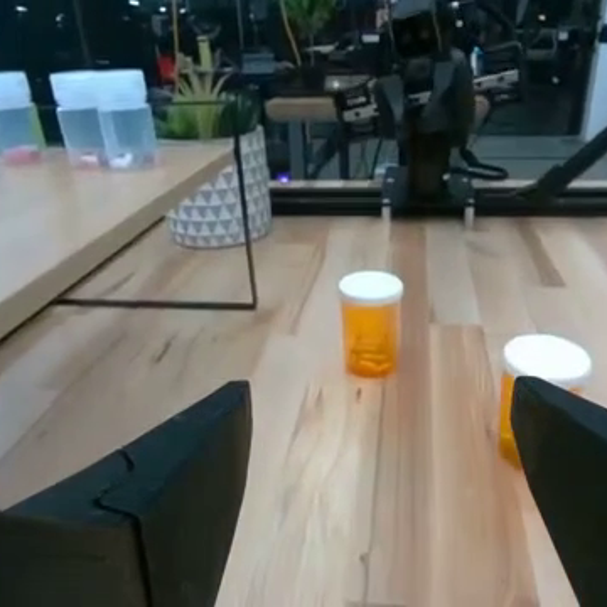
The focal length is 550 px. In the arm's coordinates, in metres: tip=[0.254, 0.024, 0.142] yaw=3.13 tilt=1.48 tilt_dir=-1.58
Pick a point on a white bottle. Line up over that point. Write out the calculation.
White bottle: at (125, 110)
Spot straight below the gripper: below the picture
Error right in the picture: about -0.144 m
Error up in the picture: about 0.287 m
Picture right, in the arm's axes = (cos(yaw), sin(yaw)) = (cos(3.13), sin(3.13)) = (-1.000, 0.012)
Picture up, in the arm's axes = (-sin(yaw), cos(yaw)) = (-0.012, -1.000)
Move = error right * picture right + error up * picture up = -0.144 * (-1.000, 0.012) + 0.287 * (-0.012, -1.000) = (0.141, -0.289) m
Target = tip + move = (0.254, 0.024) + (0.141, -0.289) = (0.395, -0.265) m
Distance to move = sqrt(0.141^2 + (-0.289)^2) = 0.322 m
Lined up before moving (within 0.02 m)? 0.322 >= 0.02, so no
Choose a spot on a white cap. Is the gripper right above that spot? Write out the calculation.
White cap: at (545, 356)
Spot straight below the gripper: below the picture
Error right in the picture: about 0.102 m
Error up in the picture: about 0.163 m
Picture right, in the arm's axes = (cos(yaw), sin(yaw)) = (cos(3.13), sin(3.13)) = (-1.000, 0.012)
Picture up, in the arm's axes = (-sin(yaw), cos(yaw)) = (-0.012, -1.000)
Move = error right * picture right + error up * picture up = 0.102 * (-1.000, 0.012) + 0.163 * (-0.012, -1.000) = (-0.104, -0.162) m
Target = tip + move = (0.254, 0.024) + (-0.104, -0.162) = (0.150, -0.138) m
Distance to move = sqrt((-0.104)^2 + (-0.162)^2) = 0.193 m
Lined up (within 0.02 m)? 0.193 >= 0.02, so no
